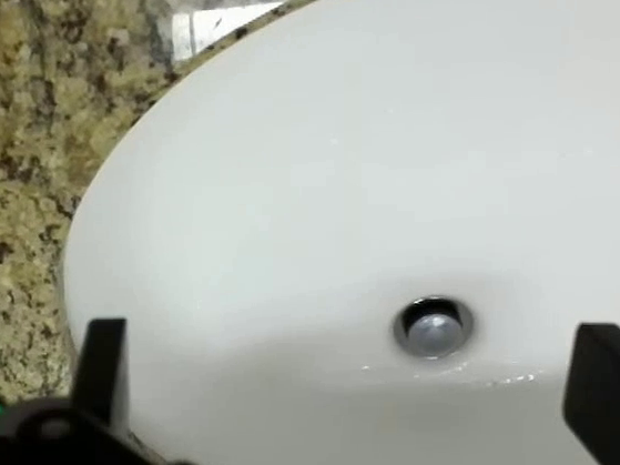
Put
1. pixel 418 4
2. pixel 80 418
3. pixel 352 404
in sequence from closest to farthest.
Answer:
pixel 80 418
pixel 418 4
pixel 352 404

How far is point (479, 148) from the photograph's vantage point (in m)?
0.342

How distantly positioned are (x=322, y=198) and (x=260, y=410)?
5.48 inches

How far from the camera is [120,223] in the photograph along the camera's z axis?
35.6 centimetres

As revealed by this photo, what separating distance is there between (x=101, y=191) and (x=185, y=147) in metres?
0.043

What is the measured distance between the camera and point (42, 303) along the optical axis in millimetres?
377

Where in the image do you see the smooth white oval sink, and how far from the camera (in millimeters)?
(491,128), 337 millimeters

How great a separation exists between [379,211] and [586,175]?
0.276ft

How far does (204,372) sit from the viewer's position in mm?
415

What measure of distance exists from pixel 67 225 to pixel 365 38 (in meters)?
0.151

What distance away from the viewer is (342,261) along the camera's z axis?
14.65 inches

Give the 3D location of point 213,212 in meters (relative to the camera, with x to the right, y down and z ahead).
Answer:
(-0.043, -0.009, 0.355)

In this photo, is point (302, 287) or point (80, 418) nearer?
point (80, 418)

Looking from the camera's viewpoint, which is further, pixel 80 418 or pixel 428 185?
pixel 428 185

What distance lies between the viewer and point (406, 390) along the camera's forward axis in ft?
1.387

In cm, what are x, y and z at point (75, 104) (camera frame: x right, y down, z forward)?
(-9.5, -5.2, 32.2)

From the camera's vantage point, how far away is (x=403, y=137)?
0.337 m

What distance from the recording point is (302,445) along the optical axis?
449 mm
